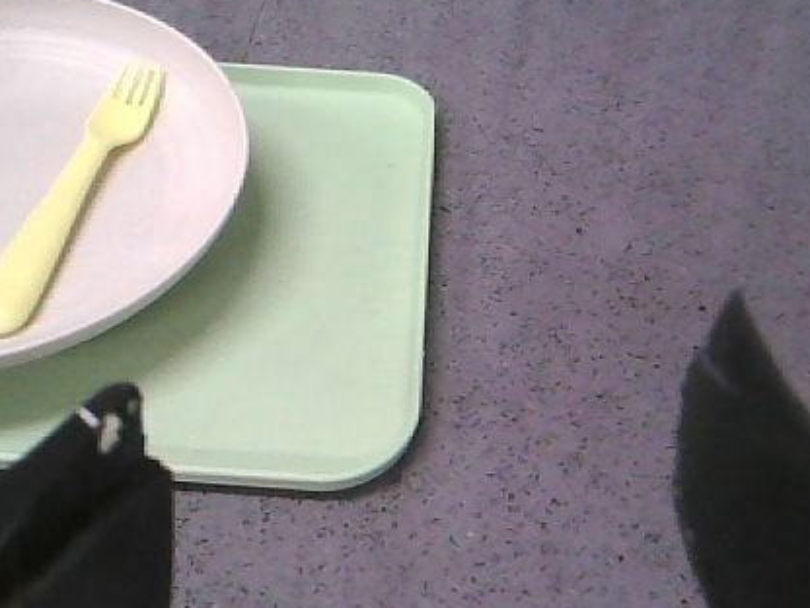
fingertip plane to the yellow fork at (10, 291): 0.26 m
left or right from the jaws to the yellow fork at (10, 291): Left
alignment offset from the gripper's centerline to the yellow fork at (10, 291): Left 0.16 m, down 0.11 m
